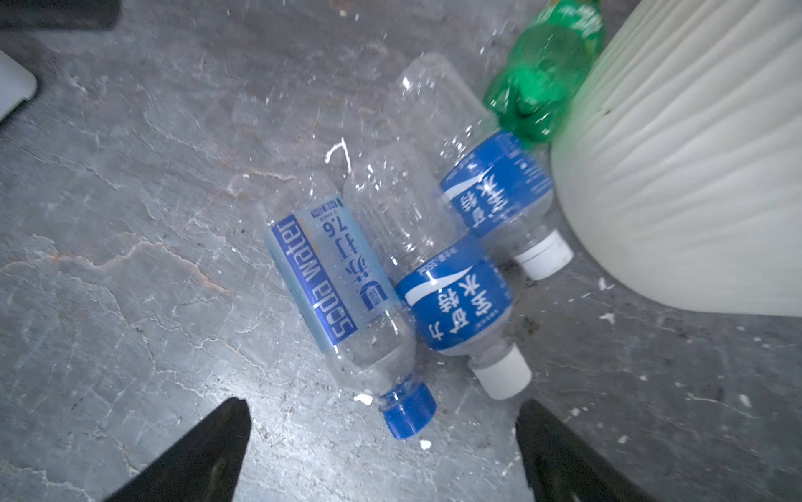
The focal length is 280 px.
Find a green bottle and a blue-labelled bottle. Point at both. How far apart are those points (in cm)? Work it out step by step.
Green bottle: at (530, 93), depth: about 19.2 cm
Blue-labelled bottle: at (352, 309), depth: about 16.1 cm
Offset in the image plane: about 17.8 cm
Depth offset = 19.2 - 16.1 = 3.1 cm
Total distance = sqrt(offset in the image plane^2 + depth offset^2) = sqrt(17.8^2 + 3.1^2) = 18.1 cm
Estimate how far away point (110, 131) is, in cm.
24.0
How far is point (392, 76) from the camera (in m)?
0.26
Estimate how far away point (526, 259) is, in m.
0.19
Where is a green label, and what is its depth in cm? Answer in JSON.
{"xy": [574, 16], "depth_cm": 20.2}
